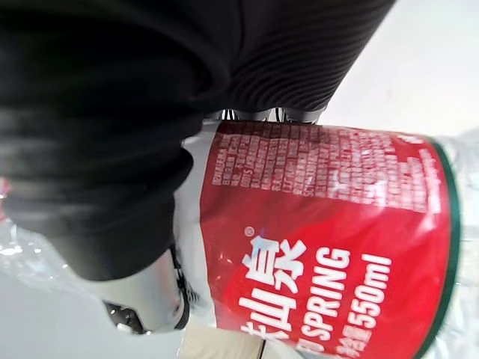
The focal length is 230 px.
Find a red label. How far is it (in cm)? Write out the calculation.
Pixel: (322, 225)
Opposite edges: (200, 230), (458, 253)
Size in the image = √((458 - 200)² + (253 - 230)²) = 259 px
True size ≈ 7.2 cm
Distance from the camera = focal length · true size / size in the image = 230 · 7.2 / 259 = 6.4 cm
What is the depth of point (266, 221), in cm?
7.0
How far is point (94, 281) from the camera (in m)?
0.061
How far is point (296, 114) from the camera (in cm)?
8.7
